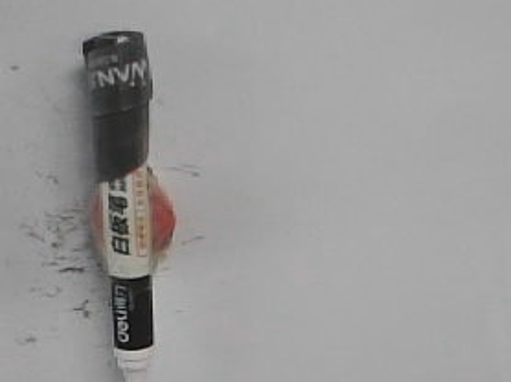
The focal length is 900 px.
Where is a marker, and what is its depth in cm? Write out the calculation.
Location: (114, 56)
Opposite edges: (114, 31), (147, 367)
Apparent size = √((147 - 114)² + (367 - 31)²) = 338 px
Physical size ≈ 11.6 cm
Depth = focal length · physical size / apparent size = 900 · 11.6 / 338 = 30.9 cm
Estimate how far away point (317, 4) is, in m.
0.31
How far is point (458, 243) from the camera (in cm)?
36.0
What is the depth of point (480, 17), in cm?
32.6
